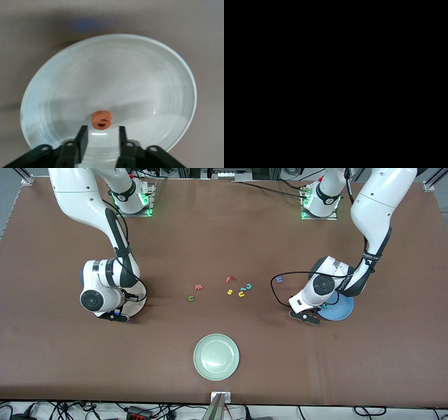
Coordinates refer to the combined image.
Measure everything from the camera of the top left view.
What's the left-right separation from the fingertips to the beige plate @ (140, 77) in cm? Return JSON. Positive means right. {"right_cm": 4.3}
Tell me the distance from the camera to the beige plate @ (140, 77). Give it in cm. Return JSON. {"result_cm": 15.9}
